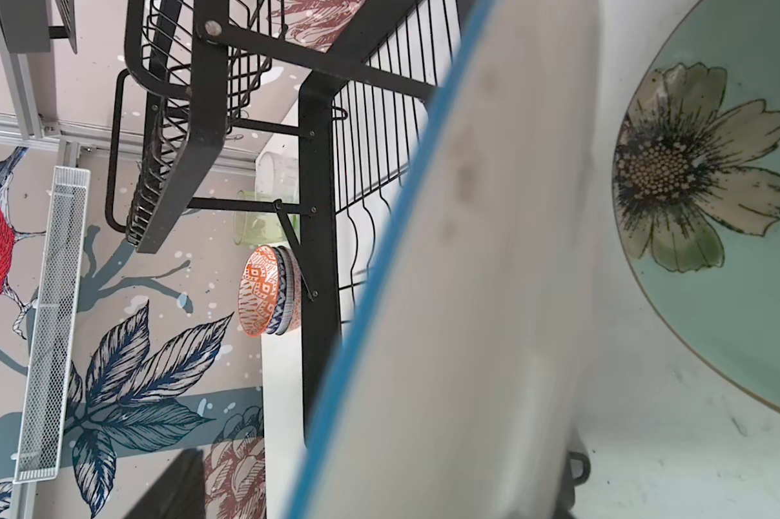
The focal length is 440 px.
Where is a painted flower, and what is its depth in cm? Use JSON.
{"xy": [683, 176], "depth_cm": 22.5}
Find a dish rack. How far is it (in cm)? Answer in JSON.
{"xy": [205, 42], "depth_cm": 21.4}
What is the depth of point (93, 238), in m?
0.820
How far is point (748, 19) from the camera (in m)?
0.202
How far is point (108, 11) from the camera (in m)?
0.611
